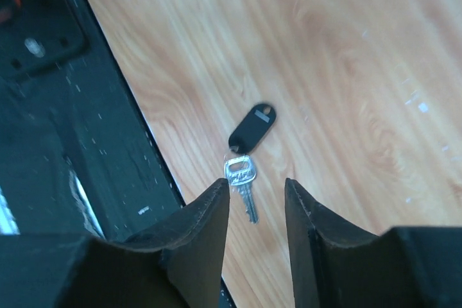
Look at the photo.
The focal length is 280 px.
Left/right direction to push the black base rail at pixel [47, 128] to the black tag at pixel [253, 127]: right.
Compared with the black base rail at pixel [47, 128], the silver key at pixel [243, 180] sits to the right in the photo.
